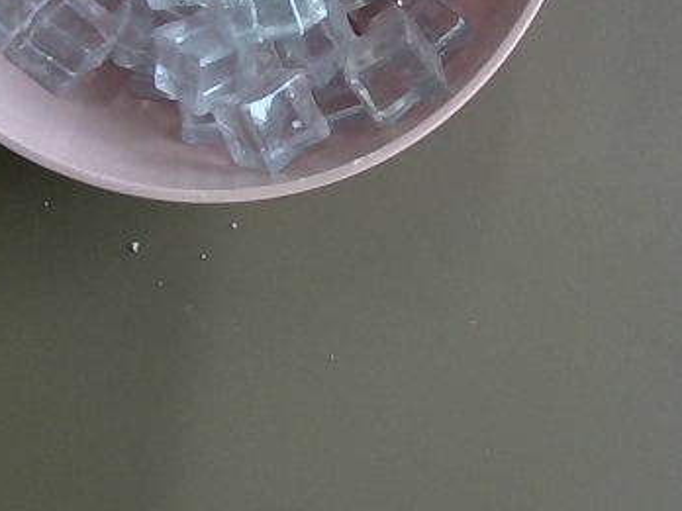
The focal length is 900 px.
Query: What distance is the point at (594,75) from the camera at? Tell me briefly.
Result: It's 31.3 cm away.
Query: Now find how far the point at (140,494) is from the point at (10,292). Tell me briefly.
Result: It's about 8.8 cm.
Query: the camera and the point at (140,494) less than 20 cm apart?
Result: No.
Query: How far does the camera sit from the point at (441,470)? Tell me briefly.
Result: About 34.1 cm from the camera.
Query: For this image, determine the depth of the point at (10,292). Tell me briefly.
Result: Maybe 33.9 cm.
